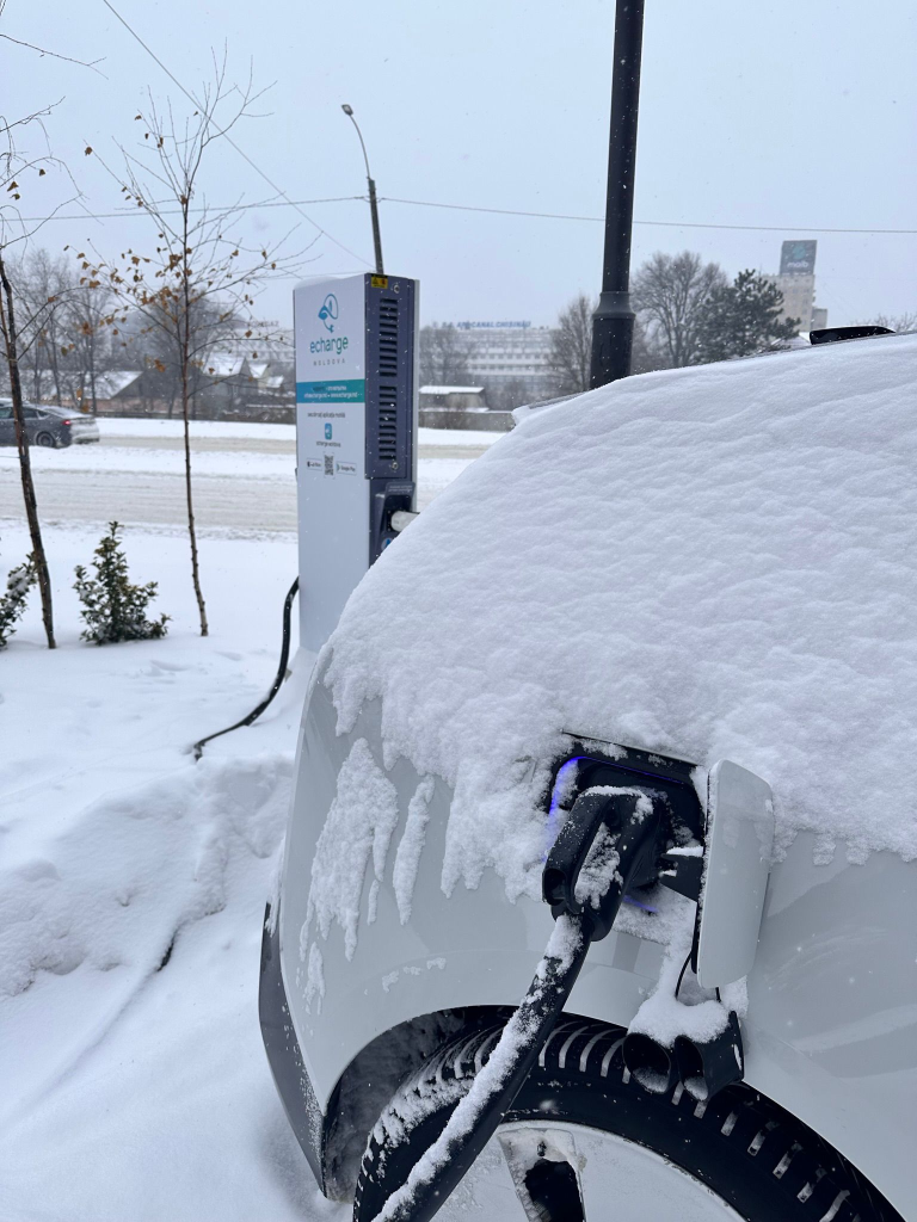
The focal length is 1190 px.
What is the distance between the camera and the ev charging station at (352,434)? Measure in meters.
4.449 m
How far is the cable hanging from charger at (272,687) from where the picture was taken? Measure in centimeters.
431.4 cm
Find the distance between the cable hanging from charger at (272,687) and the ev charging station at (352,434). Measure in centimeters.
98.3 cm
